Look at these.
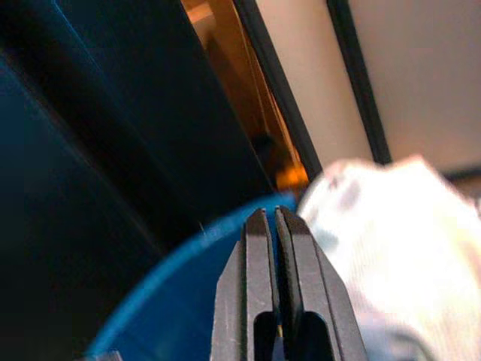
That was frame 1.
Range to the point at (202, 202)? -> Around 31.6 cm.
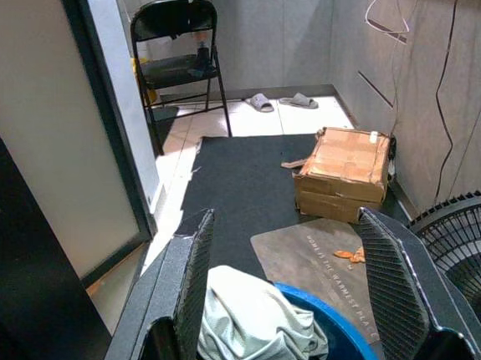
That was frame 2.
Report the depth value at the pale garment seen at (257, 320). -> That's 41.0 cm.
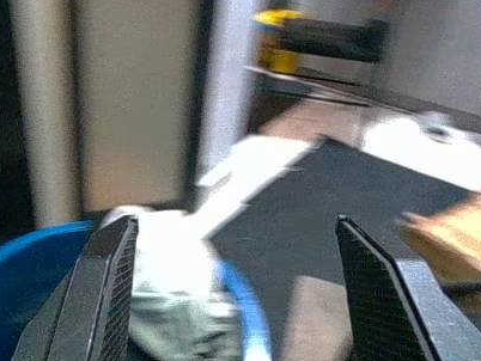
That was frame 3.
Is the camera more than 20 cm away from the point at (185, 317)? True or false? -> true
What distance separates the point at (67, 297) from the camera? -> It's 7.3 cm away.
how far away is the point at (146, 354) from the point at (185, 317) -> Close to 7.3 cm.
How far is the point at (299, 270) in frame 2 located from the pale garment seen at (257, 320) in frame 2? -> Best guess: 72.9 cm.
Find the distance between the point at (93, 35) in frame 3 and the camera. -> The camera is 101.0 cm from the point at (93, 35) in frame 3.
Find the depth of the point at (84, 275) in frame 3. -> About 7.7 cm.
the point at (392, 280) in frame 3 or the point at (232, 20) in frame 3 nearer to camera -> The point at (392, 280) in frame 3.
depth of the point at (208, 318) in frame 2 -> Roughly 41.5 cm from the viewpoint.
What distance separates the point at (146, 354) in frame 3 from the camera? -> 49.9 cm or so.
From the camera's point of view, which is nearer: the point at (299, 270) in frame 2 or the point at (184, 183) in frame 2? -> I'd say the point at (299, 270) in frame 2.
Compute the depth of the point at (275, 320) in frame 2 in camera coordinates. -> The depth is 41.7 cm.
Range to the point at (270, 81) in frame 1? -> Roughly 59.3 cm.
